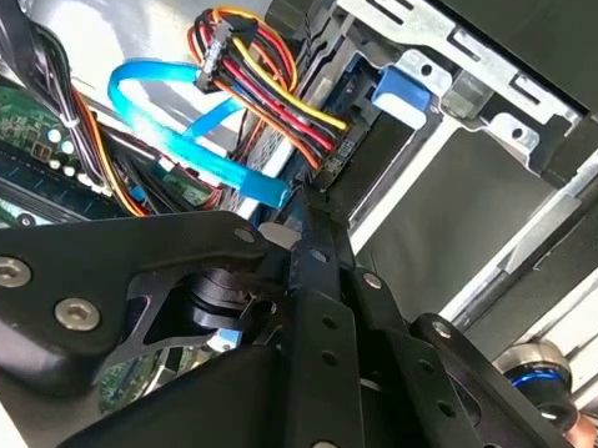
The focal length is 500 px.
Operator: Please tell me the depth of the point at column 80, row 317 as seen from the camera.
Robot: about 2.8 inches
Operator: Could you work out the distance between the point at column 448, row 71 and the point at column 342, row 232?
Robot: about 2.2 inches
Operator: What is the distance between the camera and the point at column 542, row 438?
Robot: about 3.7 inches
Operator: Which is more close to camera, the point at column 299, row 59 or the point at column 549, row 100?
Robot: the point at column 549, row 100
